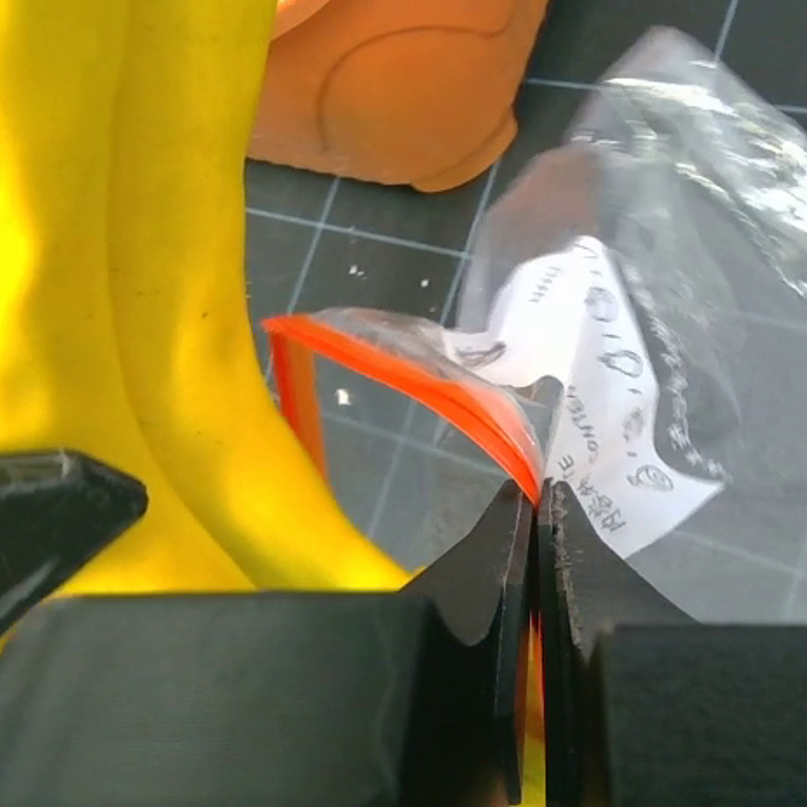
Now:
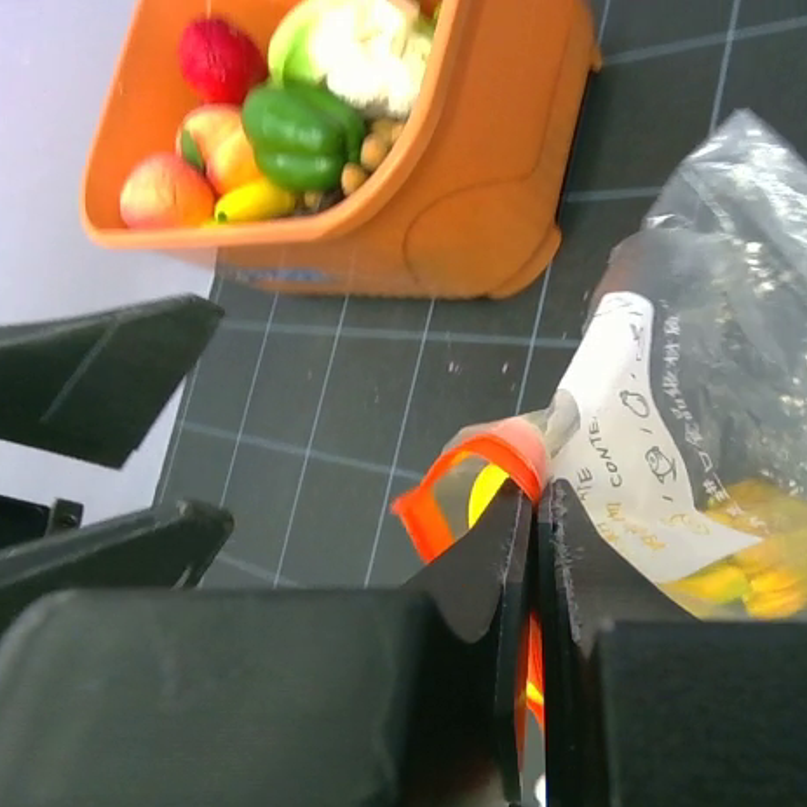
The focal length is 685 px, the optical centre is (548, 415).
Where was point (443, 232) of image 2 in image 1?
[378, 86]
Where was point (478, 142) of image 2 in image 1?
out of view
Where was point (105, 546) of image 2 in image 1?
moved
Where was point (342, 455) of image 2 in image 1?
hidden
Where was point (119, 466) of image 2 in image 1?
out of view
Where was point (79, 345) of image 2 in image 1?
moved
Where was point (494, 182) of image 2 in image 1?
[456, 31]
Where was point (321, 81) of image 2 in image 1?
out of view
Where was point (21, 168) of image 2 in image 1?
out of view
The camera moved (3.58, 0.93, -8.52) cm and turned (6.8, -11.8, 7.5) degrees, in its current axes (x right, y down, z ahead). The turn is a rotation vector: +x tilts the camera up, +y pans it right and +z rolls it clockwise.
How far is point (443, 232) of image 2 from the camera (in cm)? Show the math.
Same point in image 1: (378, 86)
Lens distortion: small
Corrected for the turn = (378, 86) rotated by (-6.8, 11.8, -7.5) degrees = (494, 204)
Shift in x = 494 - 443 = 51 px
Pixels from centre = 494 - 548 = -54 px
Depth = (focal length × move right - pixels from centre × move ahead) / shift = (685 × 3.58 - (-54) × (-8.52)) / 51 = (2452.3 - 460.08) / 51 = 1992.22 / 51 = 39.1 cm
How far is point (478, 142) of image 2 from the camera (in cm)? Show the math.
Same point in image 1: out of view, so can't triangulate
Depth ≈ 37.7 cm
